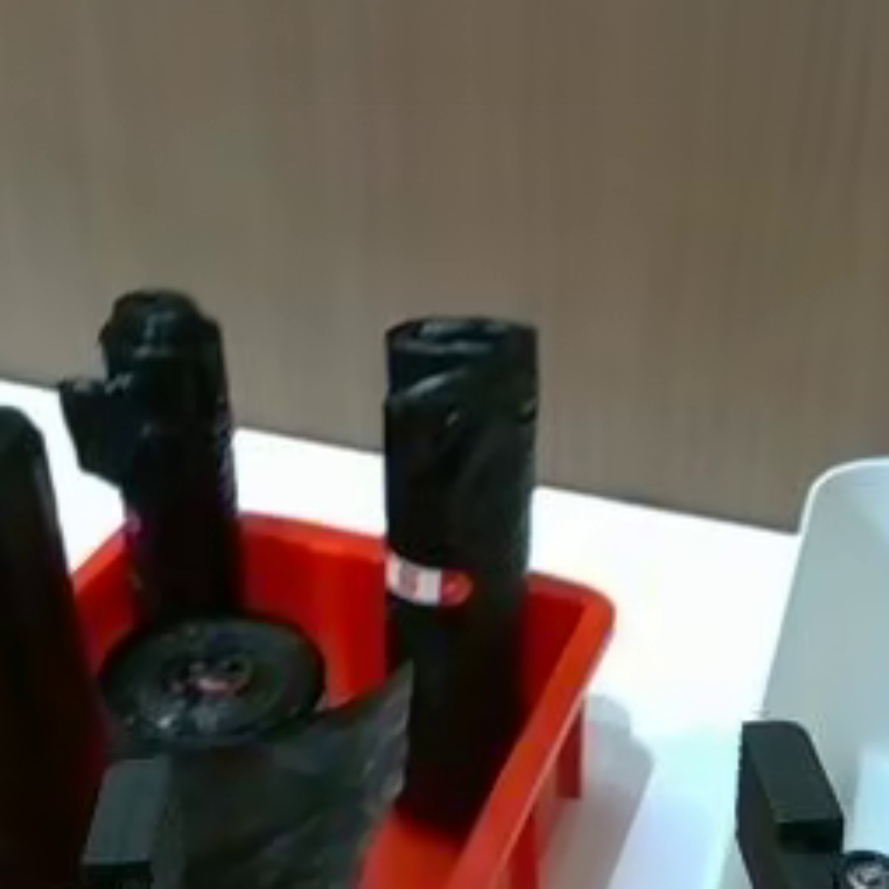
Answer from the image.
I want to know how far the black roll at (x=460, y=376) is from the camera.
~0.392 m

Tell me if the black roll at (x=460, y=376) is wider than 0.03 m.
yes

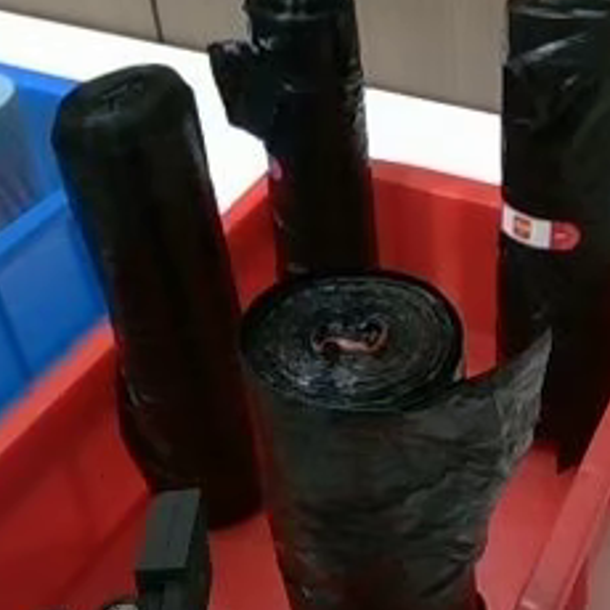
I want to know how far the black roll at (x=125, y=128) is from the camera.
~0.283 m

